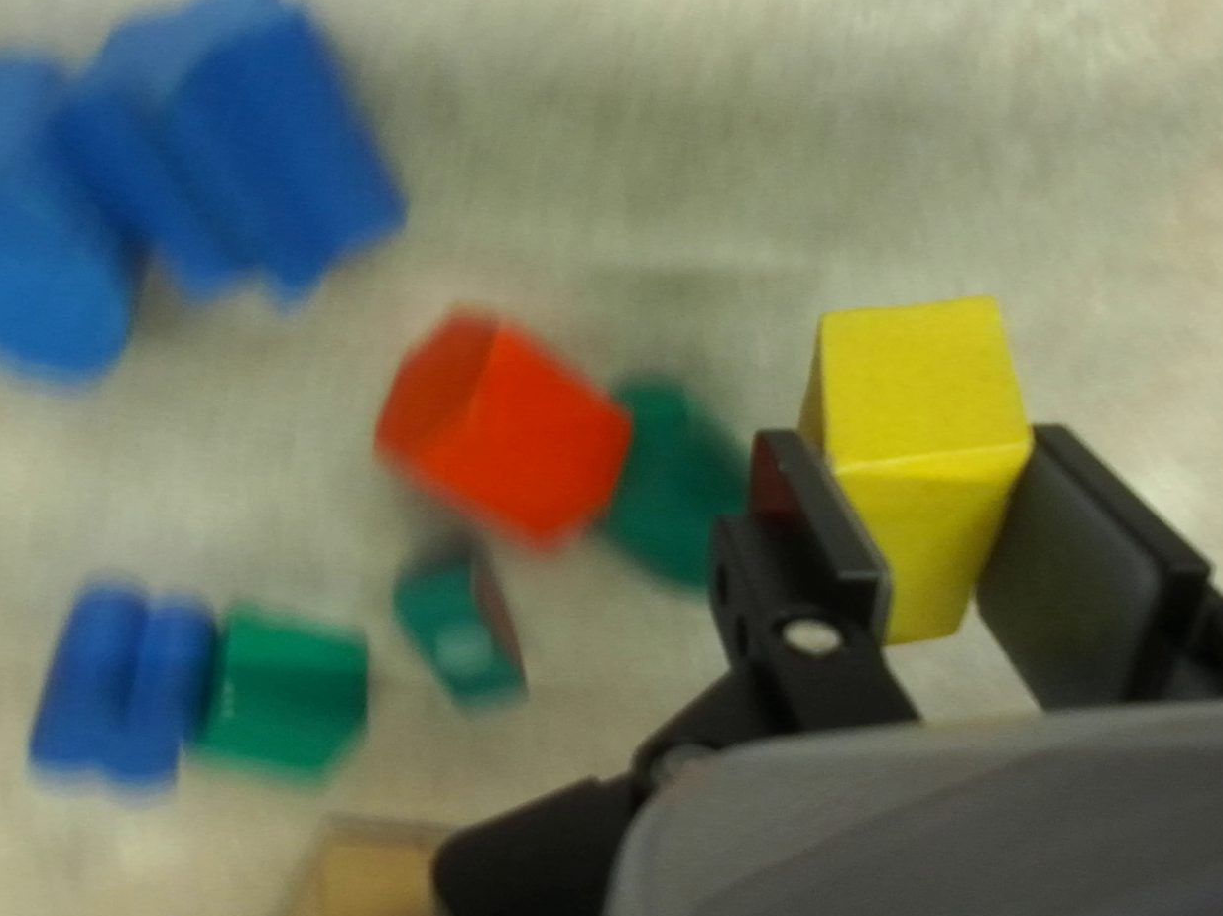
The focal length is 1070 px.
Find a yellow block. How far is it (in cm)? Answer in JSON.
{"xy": [919, 415], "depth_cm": 14.8}
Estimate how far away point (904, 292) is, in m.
0.23
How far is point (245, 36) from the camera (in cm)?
15.6
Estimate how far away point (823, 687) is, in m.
0.11
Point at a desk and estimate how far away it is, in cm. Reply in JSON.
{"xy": [1175, 185], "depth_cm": 21.5}
